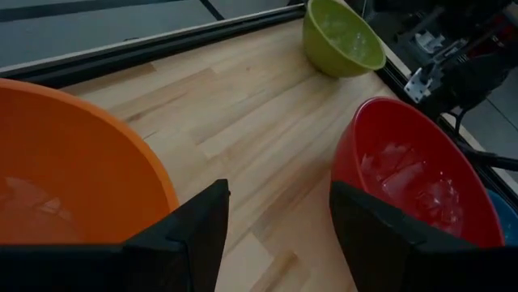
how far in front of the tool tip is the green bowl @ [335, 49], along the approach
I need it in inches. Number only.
15.0
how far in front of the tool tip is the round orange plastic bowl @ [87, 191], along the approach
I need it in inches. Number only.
4.0
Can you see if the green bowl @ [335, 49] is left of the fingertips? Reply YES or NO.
NO
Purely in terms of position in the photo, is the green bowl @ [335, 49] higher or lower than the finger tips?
higher
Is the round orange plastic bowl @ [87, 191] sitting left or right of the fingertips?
left
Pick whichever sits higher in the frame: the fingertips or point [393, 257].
the fingertips
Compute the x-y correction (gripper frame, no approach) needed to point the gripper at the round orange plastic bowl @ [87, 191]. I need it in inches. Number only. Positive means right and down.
-6.4, 2.2
